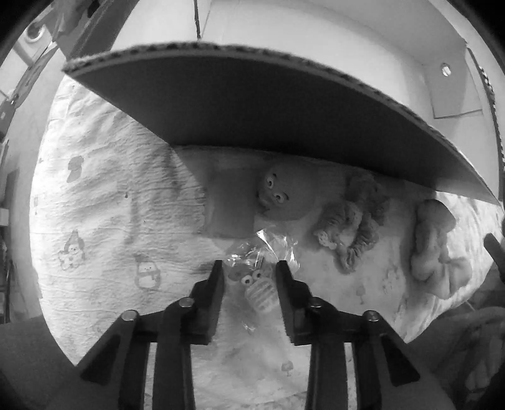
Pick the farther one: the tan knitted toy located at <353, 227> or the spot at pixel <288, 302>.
The tan knitted toy located at <353, 227>.
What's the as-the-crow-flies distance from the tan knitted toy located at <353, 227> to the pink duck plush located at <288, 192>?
7.0 cm.
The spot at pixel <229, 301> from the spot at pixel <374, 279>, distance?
12.7 cm.
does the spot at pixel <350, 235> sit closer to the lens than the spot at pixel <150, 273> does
No.
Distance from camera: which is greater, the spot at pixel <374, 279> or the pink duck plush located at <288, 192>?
The spot at pixel <374, 279>.
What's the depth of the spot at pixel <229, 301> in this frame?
12.2 cm.
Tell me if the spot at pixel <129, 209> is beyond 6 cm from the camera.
Yes.
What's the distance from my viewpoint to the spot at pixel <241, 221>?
13.2 cm.
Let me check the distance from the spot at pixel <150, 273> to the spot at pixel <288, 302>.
9.4 cm.
